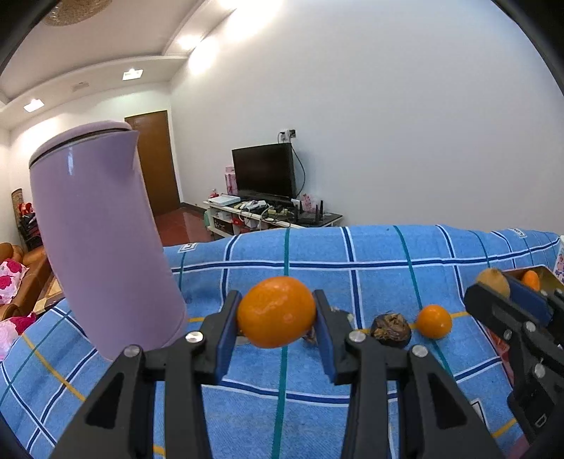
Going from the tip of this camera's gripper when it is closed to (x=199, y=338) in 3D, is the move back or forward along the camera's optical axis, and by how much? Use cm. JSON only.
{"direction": "back", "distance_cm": 5.5}

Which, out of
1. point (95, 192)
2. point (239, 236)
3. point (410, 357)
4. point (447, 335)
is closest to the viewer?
point (410, 357)

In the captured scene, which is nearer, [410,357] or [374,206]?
[410,357]

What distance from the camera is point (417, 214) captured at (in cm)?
111.4

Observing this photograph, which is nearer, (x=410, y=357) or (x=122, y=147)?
(x=410, y=357)

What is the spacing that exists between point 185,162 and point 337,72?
305.8 centimetres

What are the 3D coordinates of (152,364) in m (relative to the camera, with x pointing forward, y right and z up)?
(0.063, -0.047, -0.047)

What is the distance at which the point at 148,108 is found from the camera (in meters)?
3.032

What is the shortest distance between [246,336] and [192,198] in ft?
12.781

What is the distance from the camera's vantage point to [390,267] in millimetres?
238

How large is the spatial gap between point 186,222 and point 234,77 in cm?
222.8

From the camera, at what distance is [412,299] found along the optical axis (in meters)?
0.209

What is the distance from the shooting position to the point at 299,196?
5.694ft

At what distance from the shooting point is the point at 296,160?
1670mm

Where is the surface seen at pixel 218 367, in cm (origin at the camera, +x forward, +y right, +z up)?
(6.8, -2.1, -4.6)

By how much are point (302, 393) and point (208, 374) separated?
0.119 metres

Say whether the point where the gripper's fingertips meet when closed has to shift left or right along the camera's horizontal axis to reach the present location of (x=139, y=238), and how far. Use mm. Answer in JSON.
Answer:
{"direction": "left", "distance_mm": 123}

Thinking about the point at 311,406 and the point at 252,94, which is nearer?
the point at 311,406

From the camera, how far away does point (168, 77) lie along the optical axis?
288.4 cm

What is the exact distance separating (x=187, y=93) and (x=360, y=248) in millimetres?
3709

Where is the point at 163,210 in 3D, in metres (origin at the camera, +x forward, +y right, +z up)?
(3.839, -2.218, 0.626)

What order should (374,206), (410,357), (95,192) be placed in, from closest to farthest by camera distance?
(410,357), (95,192), (374,206)

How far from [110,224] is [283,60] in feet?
6.359

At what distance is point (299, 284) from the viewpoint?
0.106 metres

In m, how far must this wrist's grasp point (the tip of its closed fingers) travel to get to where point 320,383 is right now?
0.095

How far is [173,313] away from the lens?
8.12 inches

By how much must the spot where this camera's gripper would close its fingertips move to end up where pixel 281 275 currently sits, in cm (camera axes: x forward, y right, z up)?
(12.1, 0.7, -0.4)
